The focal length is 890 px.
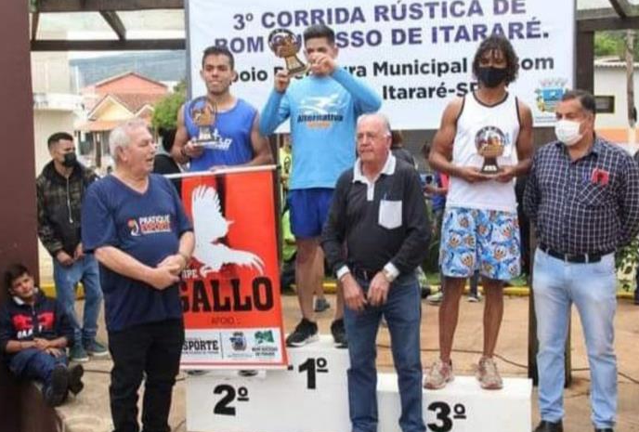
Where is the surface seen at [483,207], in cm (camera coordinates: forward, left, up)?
(479, -88, 4)

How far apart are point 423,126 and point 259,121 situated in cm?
157

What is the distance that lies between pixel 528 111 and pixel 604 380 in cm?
149

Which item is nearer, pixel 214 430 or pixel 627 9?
pixel 214 430

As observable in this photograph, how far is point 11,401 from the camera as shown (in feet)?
20.8

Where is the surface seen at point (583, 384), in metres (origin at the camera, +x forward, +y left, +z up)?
(5.92, -1.75, -1.11)

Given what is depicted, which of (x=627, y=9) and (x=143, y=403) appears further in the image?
(x=627, y=9)

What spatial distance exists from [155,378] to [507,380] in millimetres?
1938

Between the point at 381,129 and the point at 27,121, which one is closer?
the point at 381,129

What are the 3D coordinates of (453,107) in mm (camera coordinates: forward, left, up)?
(4912, -740, 599)

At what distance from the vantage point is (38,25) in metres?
9.02

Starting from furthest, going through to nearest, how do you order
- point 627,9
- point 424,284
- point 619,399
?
point 424,284
point 627,9
point 619,399

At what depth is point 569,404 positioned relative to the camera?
5.44 metres

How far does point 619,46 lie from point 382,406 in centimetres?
4063

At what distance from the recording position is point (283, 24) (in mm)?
6653

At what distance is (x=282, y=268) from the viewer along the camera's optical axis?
9451 mm

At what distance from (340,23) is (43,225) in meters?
2.81

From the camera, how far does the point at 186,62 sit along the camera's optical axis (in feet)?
22.6

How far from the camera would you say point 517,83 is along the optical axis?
19.4 ft

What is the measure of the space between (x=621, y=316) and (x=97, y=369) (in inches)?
187

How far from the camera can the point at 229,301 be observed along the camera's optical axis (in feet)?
16.5

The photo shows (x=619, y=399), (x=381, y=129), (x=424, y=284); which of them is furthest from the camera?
(x=424, y=284)

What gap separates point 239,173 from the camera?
4918 millimetres
